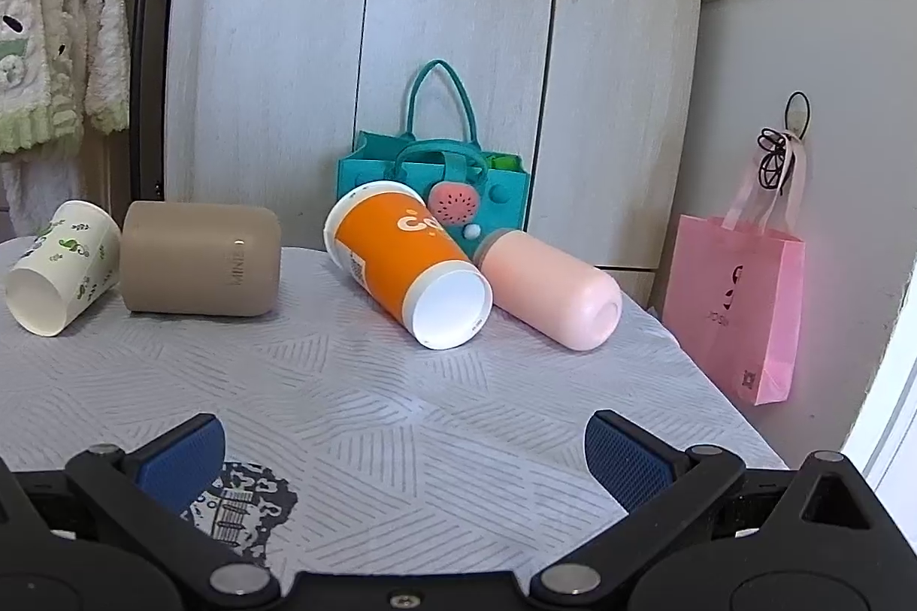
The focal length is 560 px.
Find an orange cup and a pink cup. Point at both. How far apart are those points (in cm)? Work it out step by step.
Orange cup: pixel (408, 264), depth ≈ 36.2 cm
Pink cup: pixel (551, 288), depth ≈ 38.0 cm
Difference in the image plane ≈ 10.1 cm
Depth difference = 38.0 − 36.2 = 1.8 cm
Straight-line distance = √(difference in the image plane² + depth difference²) = √(10.1² + 1.8²) = 10.3 cm
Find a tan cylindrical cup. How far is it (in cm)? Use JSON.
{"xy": [201, 258], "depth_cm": 33.2}
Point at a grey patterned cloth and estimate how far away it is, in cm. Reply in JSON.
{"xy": [359, 391], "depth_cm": 30.4}
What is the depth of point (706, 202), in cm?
103.2
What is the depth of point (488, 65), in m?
0.969
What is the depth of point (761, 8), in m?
0.805
